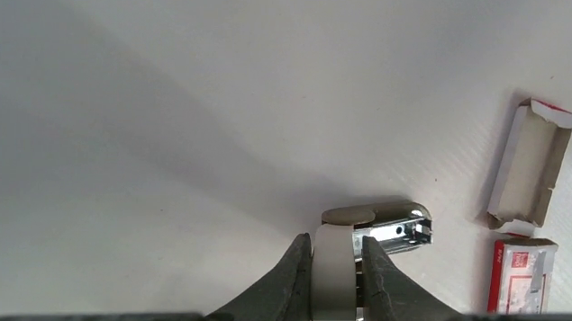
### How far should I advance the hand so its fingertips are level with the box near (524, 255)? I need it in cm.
3.9 cm.

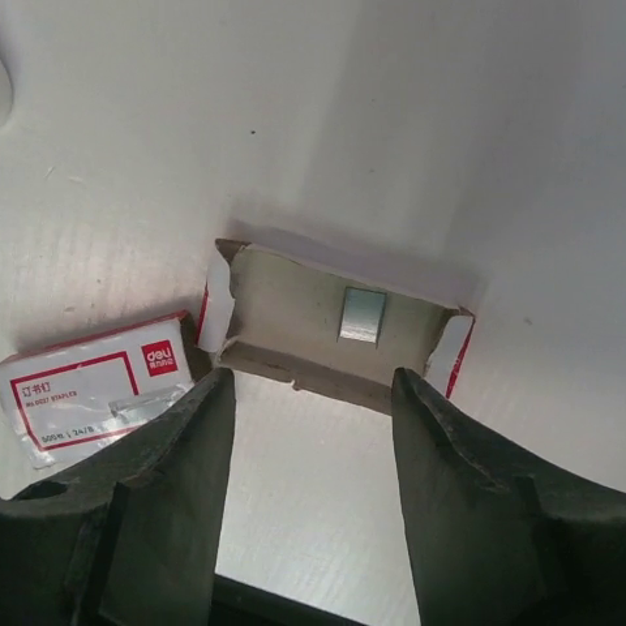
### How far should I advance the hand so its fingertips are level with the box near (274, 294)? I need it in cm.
3.4 cm.

